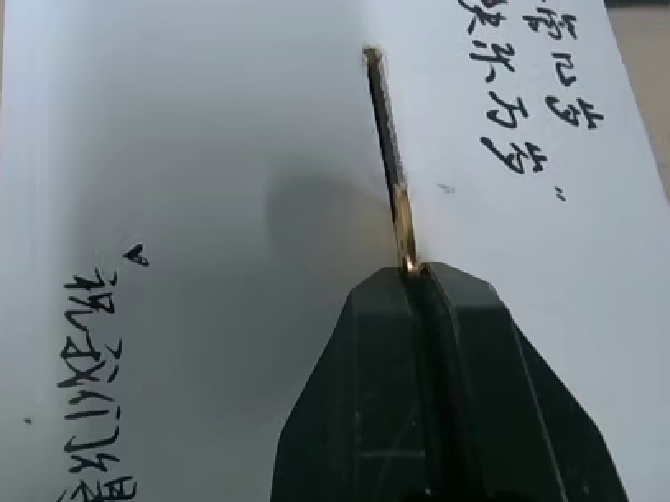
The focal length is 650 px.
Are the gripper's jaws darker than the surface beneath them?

Yes, they are darker.

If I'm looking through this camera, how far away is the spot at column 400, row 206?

11.6 cm

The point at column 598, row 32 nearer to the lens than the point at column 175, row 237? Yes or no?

No

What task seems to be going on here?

Possibly writing on paper

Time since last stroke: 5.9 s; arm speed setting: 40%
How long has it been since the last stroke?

It has been 5.9 s since the last stroke.

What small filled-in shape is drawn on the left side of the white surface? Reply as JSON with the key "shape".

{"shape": "heart"}

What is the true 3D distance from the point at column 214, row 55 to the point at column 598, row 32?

8.9 cm

